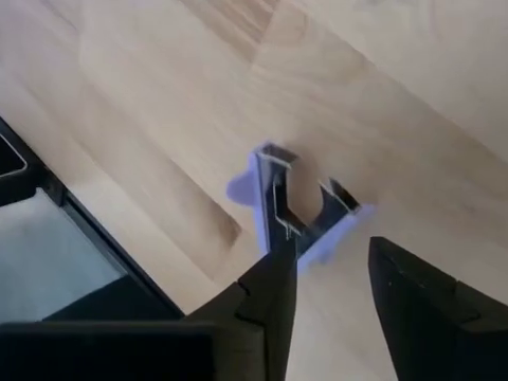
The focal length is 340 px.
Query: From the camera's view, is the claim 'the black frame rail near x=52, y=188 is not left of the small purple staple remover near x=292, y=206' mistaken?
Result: Yes
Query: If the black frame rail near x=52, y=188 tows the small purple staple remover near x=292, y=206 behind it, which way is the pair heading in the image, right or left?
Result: Left
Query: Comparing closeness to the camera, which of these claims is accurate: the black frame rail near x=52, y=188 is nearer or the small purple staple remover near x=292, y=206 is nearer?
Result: The small purple staple remover is nearer
